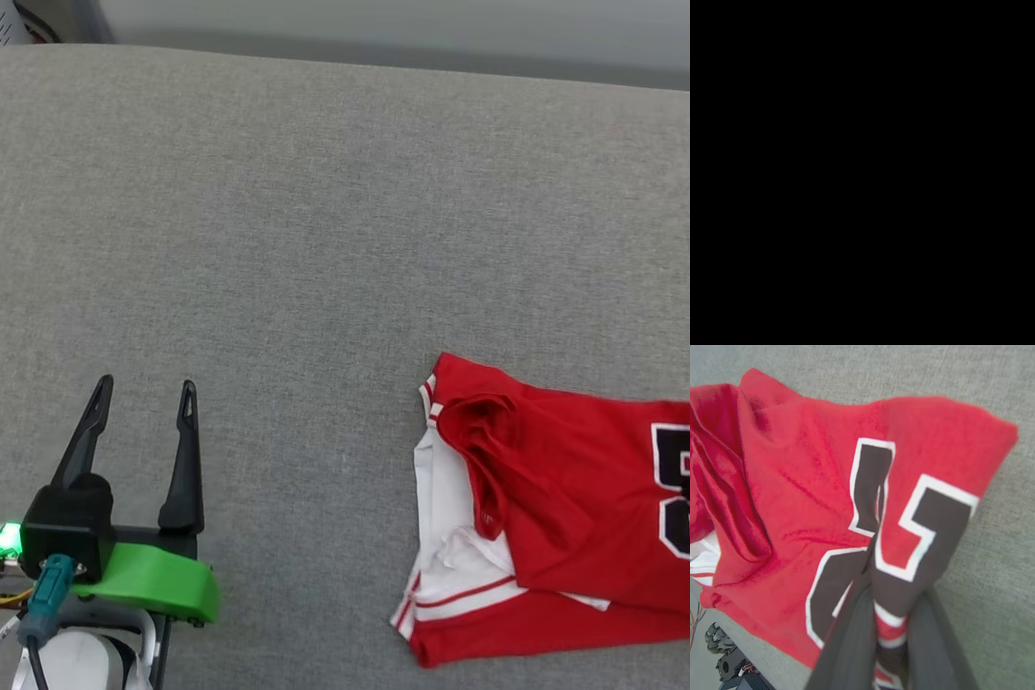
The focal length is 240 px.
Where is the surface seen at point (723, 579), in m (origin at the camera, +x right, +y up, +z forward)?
(-0.090, -0.041, 0.158)

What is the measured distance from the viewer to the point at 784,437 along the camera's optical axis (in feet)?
0.437

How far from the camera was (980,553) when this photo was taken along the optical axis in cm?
9.8

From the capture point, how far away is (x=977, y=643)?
98 millimetres

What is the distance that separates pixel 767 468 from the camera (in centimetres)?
13.7

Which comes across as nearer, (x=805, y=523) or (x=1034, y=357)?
(x=1034, y=357)

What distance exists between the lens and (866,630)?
63 mm

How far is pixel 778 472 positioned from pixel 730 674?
550 mm

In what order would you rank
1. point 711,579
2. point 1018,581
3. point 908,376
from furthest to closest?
1. point 711,579
2. point 908,376
3. point 1018,581

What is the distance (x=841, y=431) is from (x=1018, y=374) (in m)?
0.082

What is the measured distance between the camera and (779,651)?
18.2cm

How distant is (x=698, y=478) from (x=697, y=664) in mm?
1078

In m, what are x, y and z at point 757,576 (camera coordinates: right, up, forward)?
(-0.067, -0.038, 0.154)

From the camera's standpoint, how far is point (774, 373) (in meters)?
0.183

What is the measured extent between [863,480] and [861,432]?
2.3 cm

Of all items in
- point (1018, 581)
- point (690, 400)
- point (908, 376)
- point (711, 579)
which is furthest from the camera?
point (711, 579)

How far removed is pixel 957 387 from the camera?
10.6 cm

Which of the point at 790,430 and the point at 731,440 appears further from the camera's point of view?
the point at 731,440

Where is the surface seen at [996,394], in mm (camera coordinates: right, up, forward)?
(58, 54, 97)

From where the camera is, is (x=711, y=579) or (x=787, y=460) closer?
(x=787, y=460)

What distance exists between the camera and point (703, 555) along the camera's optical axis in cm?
17.8

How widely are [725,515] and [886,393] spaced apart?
0.119m

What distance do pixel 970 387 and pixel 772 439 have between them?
0.354 feet
